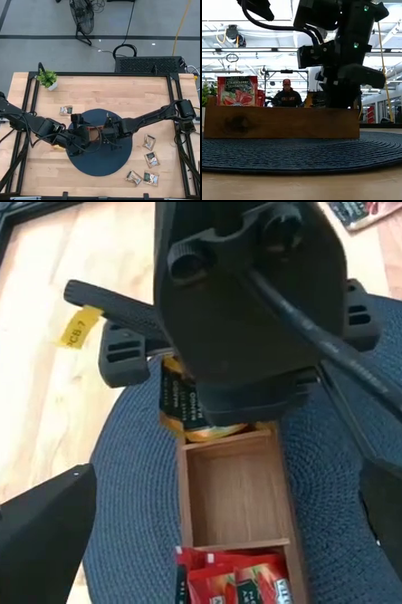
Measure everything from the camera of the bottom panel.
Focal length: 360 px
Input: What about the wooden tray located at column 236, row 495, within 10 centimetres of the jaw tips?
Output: no
